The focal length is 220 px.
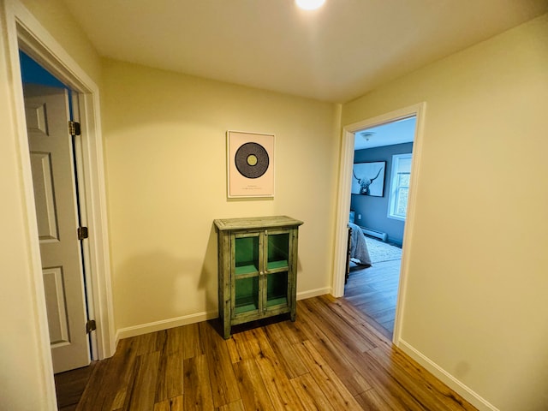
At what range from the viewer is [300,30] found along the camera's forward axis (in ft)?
4.30

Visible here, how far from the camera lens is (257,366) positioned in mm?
1684

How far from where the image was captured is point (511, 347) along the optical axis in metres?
1.27

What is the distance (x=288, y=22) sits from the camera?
4.11ft

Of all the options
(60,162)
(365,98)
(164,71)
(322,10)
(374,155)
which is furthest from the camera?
(374,155)

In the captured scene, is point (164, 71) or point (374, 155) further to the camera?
point (374, 155)

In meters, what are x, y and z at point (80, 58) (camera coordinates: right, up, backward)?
(-1.13, 0.86, -1.30)

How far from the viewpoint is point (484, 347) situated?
1.38 meters

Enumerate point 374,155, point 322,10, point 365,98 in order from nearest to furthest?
point 322,10 < point 365,98 < point 374,155

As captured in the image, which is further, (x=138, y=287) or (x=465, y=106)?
(x=138, y=287)

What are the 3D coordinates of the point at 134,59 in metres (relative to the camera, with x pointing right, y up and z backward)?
(-1.05, 1.10, -1.67)

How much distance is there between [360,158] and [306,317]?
507 cm

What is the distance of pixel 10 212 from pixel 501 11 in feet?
7.58

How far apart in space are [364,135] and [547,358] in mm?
3687

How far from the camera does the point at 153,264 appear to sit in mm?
1946

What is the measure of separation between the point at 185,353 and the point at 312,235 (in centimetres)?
164

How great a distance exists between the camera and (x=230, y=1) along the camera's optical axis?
1110 mm

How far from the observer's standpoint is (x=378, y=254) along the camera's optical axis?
4301 millimetres

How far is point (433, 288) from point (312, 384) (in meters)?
1.13

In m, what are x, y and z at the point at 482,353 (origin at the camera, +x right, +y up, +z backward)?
(1.31, -0.93, -1.39)

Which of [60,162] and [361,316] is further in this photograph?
[361,316]

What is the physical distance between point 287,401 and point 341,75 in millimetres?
2417

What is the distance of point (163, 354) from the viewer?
1.77 m
